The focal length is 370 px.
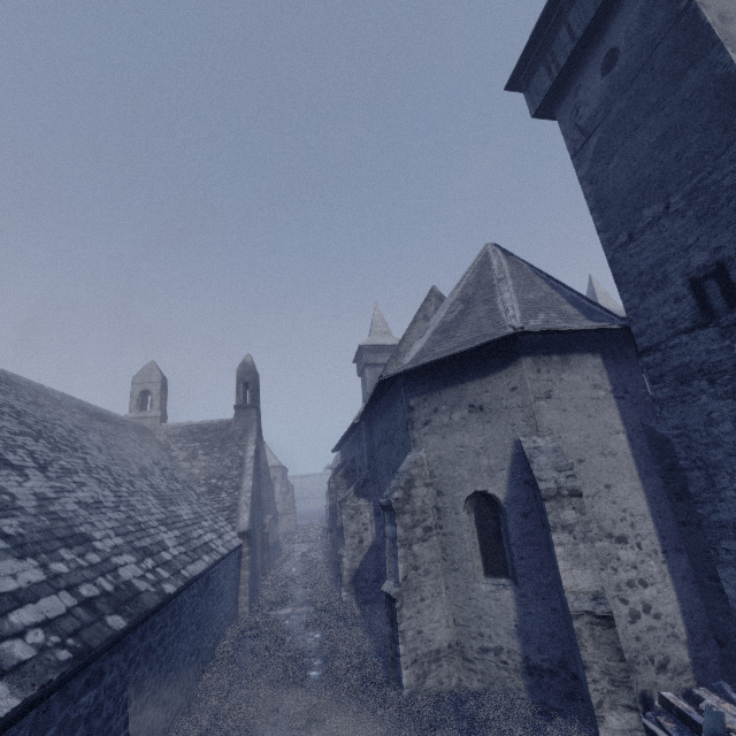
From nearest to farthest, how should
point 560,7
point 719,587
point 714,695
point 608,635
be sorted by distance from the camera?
point 608,635, point 714,695, point 719,587, point 560,7

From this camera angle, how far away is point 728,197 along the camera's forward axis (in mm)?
6090

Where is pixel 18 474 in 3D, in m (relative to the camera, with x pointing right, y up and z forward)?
(-6.61, -2.02, 6.97)

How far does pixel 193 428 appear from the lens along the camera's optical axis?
2147cm

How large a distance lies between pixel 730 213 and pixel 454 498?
743 centimetres

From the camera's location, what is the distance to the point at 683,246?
6.84 m

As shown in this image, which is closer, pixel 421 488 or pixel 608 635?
pixel 608 635

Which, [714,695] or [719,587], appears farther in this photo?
[719,587]

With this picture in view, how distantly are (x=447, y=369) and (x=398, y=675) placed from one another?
6779 millimetres

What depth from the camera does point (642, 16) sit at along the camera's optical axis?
7395mm

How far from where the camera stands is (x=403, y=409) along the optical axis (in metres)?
10.5

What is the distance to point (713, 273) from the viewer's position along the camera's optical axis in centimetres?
637

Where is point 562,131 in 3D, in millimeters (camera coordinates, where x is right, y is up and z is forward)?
(5152, 6246, 9727)

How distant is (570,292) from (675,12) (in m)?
5.53

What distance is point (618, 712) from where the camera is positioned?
215 inches

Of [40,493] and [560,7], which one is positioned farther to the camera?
[560,7]

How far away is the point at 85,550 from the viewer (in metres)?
6.30

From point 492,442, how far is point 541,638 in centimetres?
383

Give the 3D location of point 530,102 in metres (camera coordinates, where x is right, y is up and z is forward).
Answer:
(4.57, 7.45, 10.34)

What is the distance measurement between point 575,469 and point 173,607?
29.0 feet

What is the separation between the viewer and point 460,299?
432 inches

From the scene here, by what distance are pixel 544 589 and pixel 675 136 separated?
29.5 feet

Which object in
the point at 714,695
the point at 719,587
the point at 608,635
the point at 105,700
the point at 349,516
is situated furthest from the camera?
the point at 349,516
